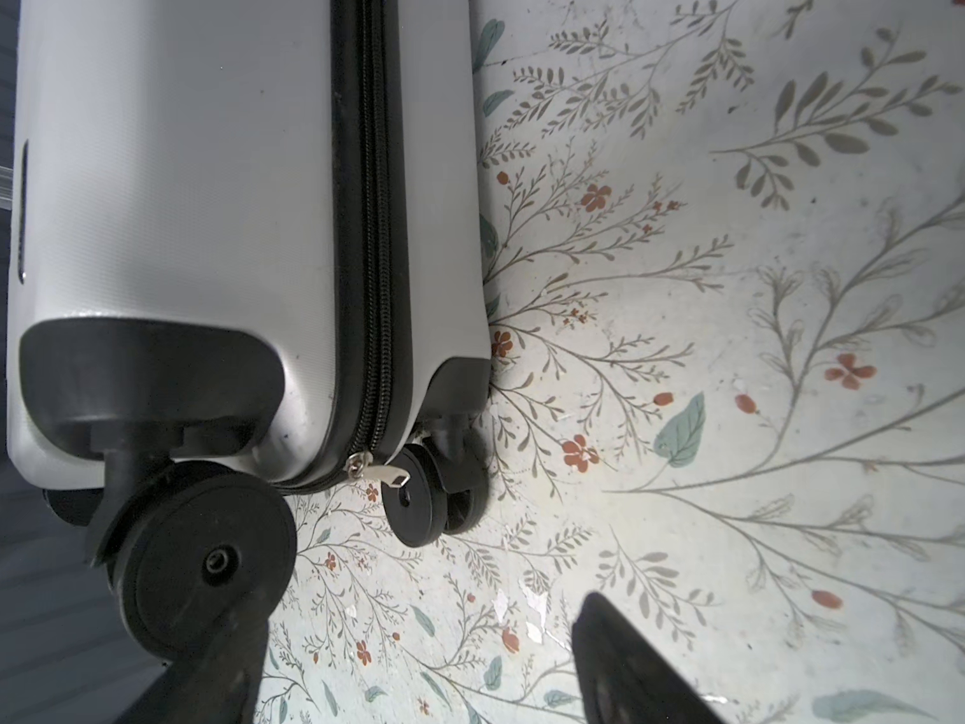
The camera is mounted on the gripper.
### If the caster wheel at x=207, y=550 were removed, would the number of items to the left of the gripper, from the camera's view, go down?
yes

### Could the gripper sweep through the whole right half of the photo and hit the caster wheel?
no

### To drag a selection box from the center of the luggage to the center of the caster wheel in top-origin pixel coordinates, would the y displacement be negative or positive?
positive

